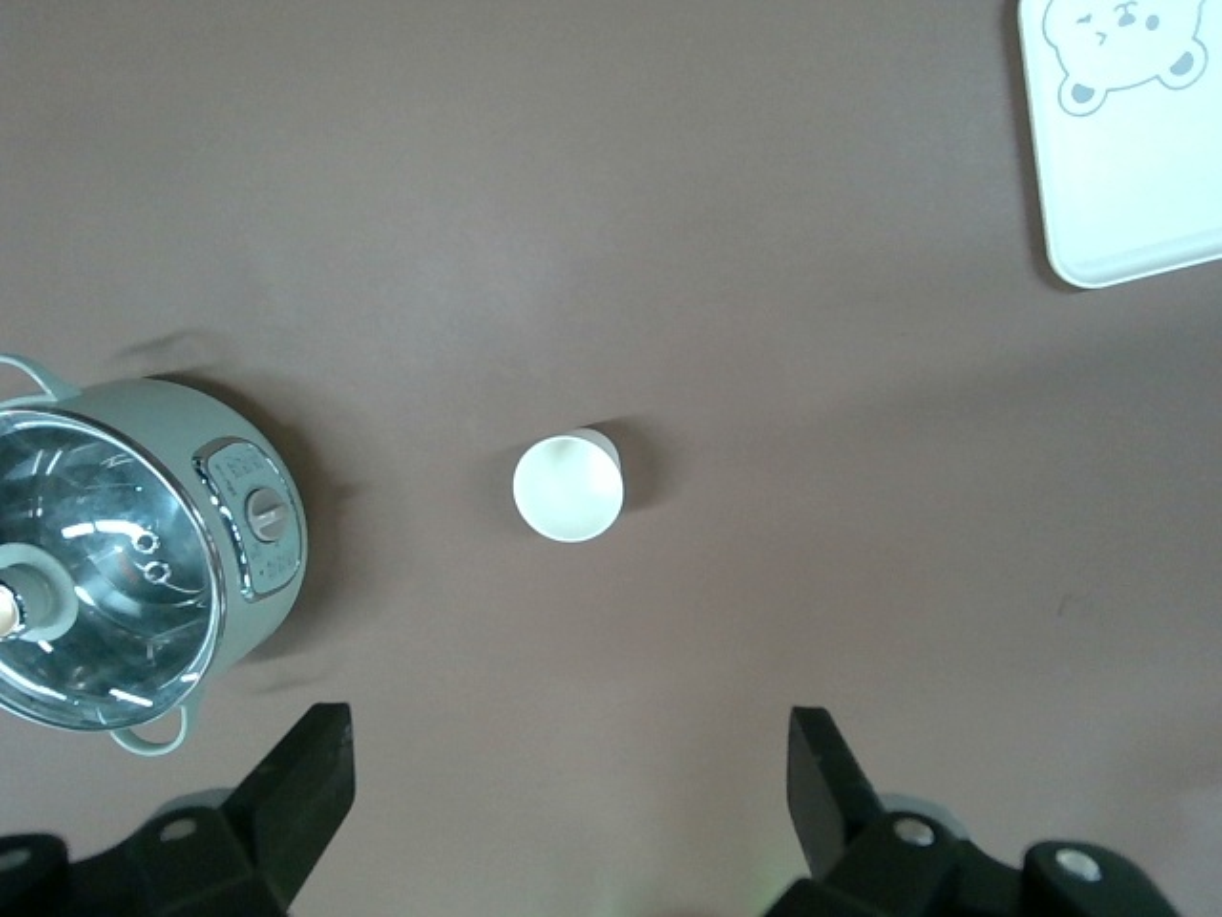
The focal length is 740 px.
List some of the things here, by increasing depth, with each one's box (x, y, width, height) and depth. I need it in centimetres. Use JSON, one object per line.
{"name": "white bear tray", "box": [1018, 0, 204, 287], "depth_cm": 49.9}
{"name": "white cup", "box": [514, 428, 110, 115], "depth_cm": 51.5}
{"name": "green electric cooking pot", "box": [0, 355, 307, 400], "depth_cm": 52.9}

